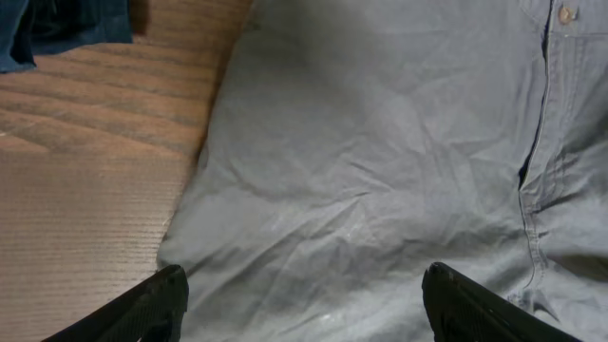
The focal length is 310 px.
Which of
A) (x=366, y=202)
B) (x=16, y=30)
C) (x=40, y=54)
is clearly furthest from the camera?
(x=366, y=202)

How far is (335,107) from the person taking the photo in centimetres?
22.6

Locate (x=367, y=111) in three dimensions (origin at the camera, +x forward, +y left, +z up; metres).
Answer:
(0.232, -0.046, 0.045)

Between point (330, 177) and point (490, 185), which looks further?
point (490, 185)

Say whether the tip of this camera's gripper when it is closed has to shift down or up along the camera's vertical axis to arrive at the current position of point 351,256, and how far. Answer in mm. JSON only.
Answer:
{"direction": "down", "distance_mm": 31}

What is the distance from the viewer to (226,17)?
0.20 m

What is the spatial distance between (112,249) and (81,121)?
0.269 feet

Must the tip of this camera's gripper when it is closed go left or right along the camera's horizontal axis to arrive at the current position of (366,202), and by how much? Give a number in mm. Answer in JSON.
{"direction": "right", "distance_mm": 47}

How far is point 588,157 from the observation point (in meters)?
0.29

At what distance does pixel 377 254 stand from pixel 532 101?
19.5 centimetres

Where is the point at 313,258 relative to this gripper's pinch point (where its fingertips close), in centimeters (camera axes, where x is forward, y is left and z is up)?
(13.4, -0.6, -3.1)

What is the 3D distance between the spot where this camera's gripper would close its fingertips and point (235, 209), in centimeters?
12.7

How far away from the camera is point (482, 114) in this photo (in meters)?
0.26

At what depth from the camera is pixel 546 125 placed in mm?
276

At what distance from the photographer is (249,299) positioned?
21.9cm

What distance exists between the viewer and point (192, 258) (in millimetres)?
208

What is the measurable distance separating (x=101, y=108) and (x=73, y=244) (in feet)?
0.28

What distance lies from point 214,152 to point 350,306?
155 mm

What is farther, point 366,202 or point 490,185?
point 490,185

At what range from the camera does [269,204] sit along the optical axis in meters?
0.22

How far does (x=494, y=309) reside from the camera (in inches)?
2.58

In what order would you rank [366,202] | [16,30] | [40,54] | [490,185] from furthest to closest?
[490,185]
[366,202]
[40,54]
[16,30]

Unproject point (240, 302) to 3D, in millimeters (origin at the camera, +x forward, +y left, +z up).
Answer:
(218, 46, -93)

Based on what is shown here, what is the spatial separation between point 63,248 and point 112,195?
0.04m

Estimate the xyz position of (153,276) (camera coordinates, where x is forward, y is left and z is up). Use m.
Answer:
(0.083, 0.041, -0.028)

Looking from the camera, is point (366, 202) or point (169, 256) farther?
point (366, 202)

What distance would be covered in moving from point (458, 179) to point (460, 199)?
0.02m
